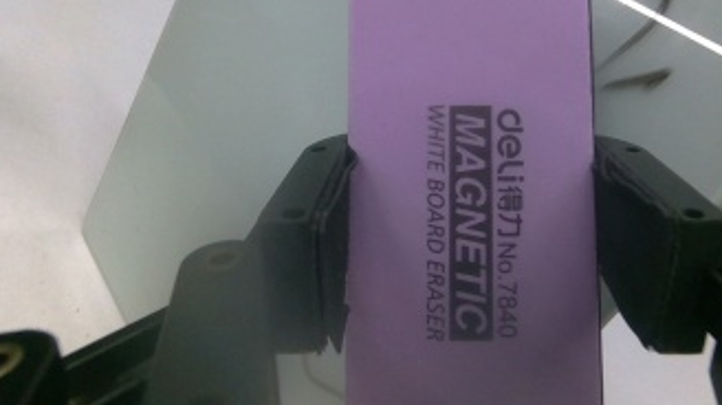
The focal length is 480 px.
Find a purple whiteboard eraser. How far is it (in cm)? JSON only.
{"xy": [474, 280], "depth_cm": 8.0}
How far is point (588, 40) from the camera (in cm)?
8.7
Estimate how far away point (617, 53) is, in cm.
12.3
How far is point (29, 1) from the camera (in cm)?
39.7
